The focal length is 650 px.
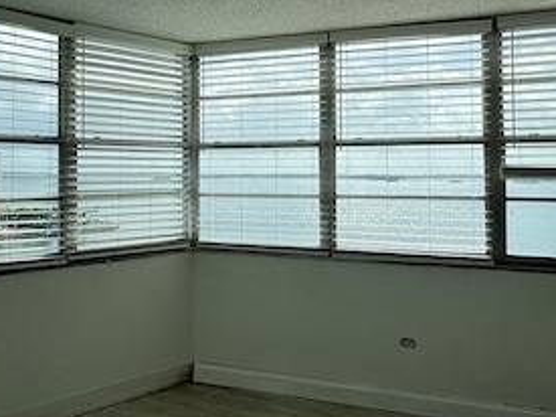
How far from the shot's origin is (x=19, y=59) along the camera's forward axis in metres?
3.83

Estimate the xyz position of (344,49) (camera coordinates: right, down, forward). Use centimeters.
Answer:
(45, -113, 458)

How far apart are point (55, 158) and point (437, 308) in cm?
267

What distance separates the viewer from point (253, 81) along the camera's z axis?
15.9 feet

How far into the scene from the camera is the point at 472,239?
438 centimetres

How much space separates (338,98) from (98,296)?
2167mm

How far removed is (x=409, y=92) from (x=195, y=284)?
2118 millimetres

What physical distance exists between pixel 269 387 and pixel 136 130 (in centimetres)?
209

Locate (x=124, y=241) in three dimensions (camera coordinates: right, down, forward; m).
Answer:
(-1.12, 0.23, 4.57)

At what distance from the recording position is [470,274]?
433 centimetres

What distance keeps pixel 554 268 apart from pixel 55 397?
3181mm

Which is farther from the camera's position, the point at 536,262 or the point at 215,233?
the point at 215,233

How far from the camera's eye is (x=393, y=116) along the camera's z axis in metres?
4.52

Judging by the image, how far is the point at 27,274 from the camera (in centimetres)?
386

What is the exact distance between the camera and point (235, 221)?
16.2 feet

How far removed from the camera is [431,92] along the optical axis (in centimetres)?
441

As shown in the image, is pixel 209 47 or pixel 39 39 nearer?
pixel 39 39

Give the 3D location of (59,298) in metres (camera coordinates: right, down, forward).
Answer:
(-1.41, 0.57, 4.05)

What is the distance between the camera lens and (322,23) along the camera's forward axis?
4.30 metres

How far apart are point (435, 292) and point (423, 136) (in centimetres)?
102
